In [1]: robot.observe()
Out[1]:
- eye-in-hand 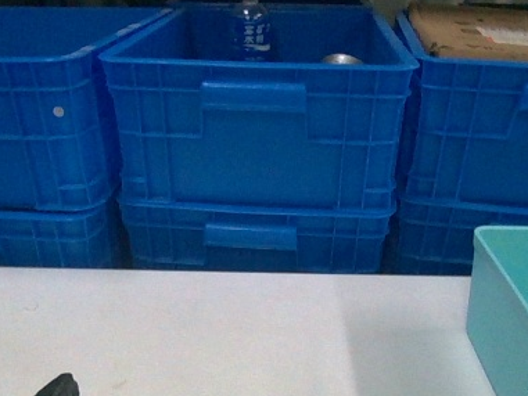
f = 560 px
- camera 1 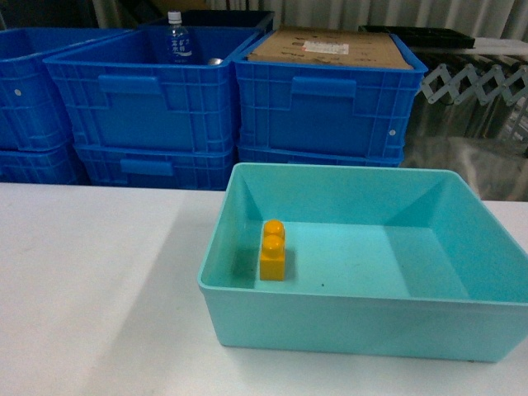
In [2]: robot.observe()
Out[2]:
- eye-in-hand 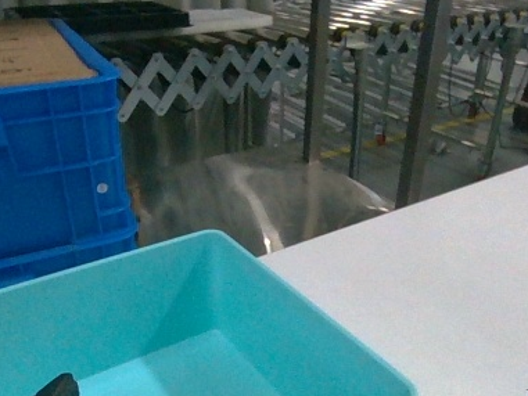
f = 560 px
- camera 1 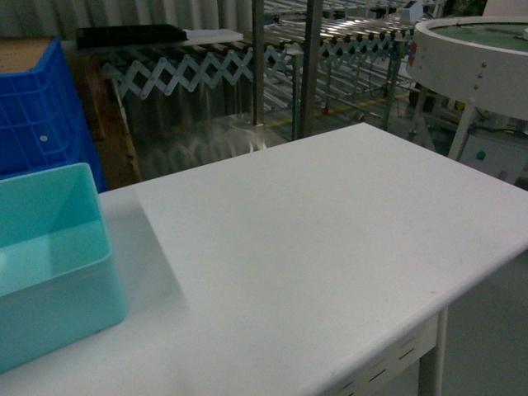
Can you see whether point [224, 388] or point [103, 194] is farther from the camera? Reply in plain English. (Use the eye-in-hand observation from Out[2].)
Of the pair point [224, 388] and point [103, 194], the one farther out is point [103, 194].
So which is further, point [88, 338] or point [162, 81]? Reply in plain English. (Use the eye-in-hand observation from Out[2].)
Measured from the camera, the farther of point [88, 338] and point [162, 81] is point [162, 81].
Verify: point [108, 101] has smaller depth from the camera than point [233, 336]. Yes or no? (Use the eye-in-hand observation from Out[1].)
no
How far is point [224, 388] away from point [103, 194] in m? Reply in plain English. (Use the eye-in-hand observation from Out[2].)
The direct distance between point [224, 388] and point [103, 194] works out to 0.236 m.
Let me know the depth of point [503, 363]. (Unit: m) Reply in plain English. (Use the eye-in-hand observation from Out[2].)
The range from the camera to point [503, 363] is 0.468 m.
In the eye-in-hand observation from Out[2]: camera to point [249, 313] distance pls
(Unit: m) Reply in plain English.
The camera sees point [249, 313] at a depth of 0.439 m.
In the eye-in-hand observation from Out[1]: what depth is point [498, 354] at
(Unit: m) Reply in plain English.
The camera is separated from point [498, 354] by 0.419 m.
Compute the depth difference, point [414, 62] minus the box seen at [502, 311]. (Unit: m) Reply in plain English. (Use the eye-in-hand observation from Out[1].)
The camera's distance to point [414, 62] is greater than its distance to the box seen at [502, 311] by 0.158 m.
